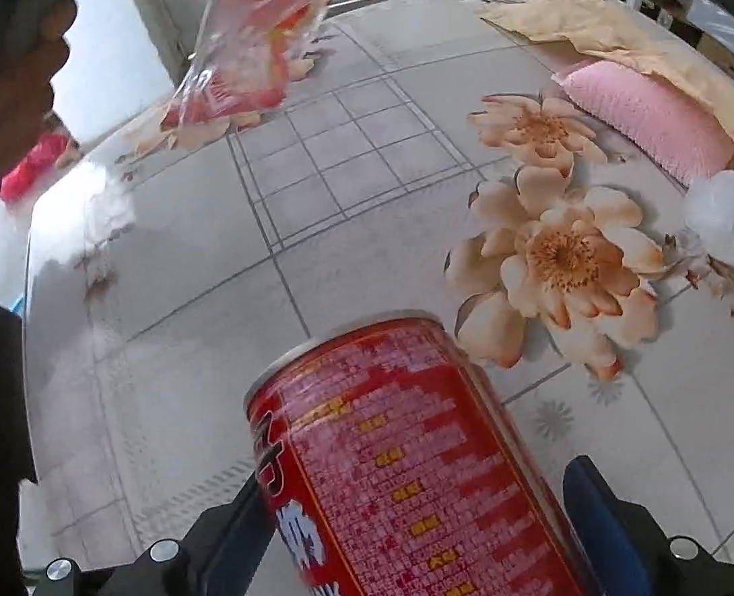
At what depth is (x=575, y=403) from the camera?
12.8 centimetres

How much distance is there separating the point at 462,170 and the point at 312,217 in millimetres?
70

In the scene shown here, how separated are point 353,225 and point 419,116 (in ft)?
0.258

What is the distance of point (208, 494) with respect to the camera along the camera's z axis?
5.07 inches

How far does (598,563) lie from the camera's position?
0.068 metres

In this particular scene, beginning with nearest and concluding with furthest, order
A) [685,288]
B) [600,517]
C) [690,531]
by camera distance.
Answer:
[600,517] < [690,531] < [685,288]

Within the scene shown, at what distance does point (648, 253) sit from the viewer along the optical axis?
15.2 cm

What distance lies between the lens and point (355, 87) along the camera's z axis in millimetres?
220

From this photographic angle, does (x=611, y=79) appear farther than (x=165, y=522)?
Yes

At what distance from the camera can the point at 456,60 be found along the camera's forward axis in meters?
0.226

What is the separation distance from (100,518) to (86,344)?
8.1 cm

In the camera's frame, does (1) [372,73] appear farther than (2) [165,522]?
Yes

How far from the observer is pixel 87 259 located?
0.191 meters

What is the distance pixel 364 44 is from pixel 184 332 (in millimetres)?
215

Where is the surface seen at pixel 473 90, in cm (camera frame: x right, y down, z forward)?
(5.6, -12.0, 21.0)

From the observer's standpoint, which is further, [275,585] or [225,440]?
[225,440]

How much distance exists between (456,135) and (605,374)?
0.133m

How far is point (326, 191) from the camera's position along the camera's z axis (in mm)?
184

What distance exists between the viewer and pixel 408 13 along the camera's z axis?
0.264 m

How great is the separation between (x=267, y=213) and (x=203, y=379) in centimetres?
7.8

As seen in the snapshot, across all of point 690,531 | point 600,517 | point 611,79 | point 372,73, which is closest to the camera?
point 600,517

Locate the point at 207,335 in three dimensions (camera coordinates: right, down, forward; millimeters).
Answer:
(-64, 13, 158)

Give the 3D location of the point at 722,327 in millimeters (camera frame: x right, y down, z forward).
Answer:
(154, 6, 132)
